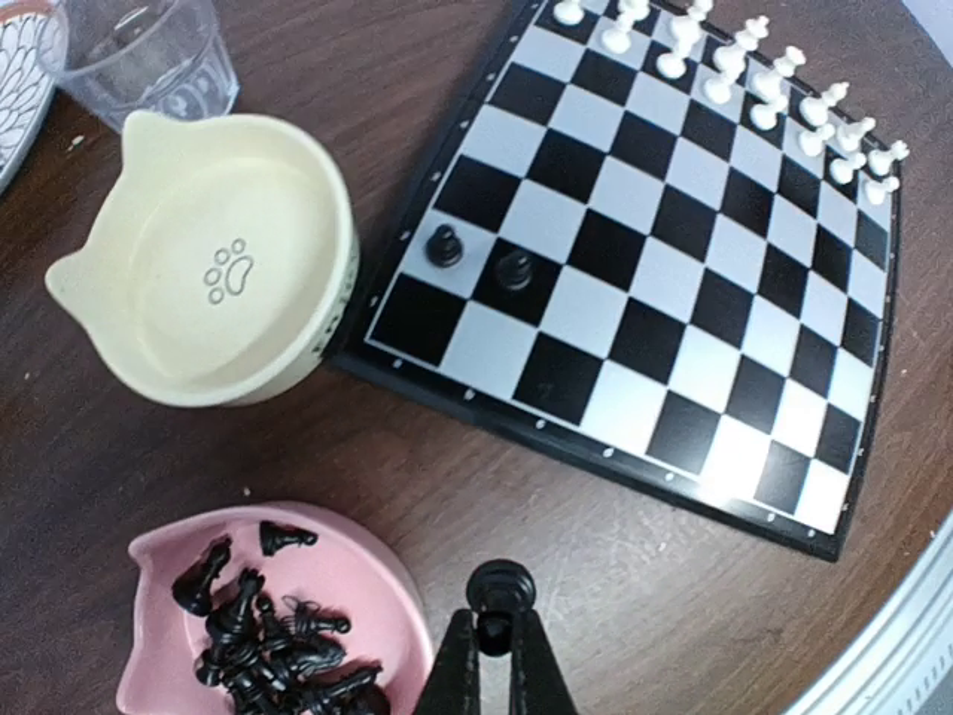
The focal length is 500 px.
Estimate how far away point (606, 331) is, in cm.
21.2
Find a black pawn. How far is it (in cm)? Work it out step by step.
Location: (444, 246)
Opposite edges: (432, 235), (458, 261)
Span in the image = √((458 - 432)² + (261 - 235)²) = 37 px
Actual span ≈ 1.5 cm
Depth = focal length × actual span / span in the image = 500 × 1.5 / 37 = 20.3 cm
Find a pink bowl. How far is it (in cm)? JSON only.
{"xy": [349, 572], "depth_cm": 19.6}
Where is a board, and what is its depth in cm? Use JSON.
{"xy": [690, 349], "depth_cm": 21.6}
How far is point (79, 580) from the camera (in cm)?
18.6
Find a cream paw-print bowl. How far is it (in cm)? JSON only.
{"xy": [206, 286], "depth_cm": 20.1}
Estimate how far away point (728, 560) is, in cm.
22.5
